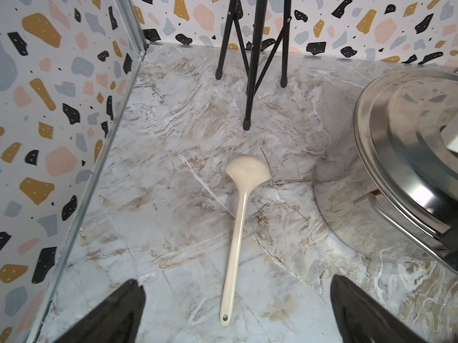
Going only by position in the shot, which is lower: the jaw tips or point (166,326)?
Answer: In the shot, point (166,326) appears lower than the jaw tips.
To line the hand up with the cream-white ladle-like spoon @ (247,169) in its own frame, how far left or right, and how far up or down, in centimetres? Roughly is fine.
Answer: Aligning the claw with the cream-white ladle-like spoon @ (247,169) in the gripper's own frame takes 2 centimetres to the right and 6 centimetres down.
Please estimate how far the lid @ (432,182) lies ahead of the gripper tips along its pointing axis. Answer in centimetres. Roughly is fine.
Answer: The axial distance from the jaws to the lid @ (432,182) is 12 centimetres.
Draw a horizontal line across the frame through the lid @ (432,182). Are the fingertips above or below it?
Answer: The fingertips appear below the lid @ (432,182) in the frame.
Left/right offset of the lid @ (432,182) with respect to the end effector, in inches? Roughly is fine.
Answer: Lining my fingers up with the lid @ (432,182) takes a sideways move of 8 inches to the right.
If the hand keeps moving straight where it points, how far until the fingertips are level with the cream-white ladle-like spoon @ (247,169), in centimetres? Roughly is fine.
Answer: The axial distance from the jaws to the cream-white ladle-like spoon @ (247,169) is 26 centimetres.
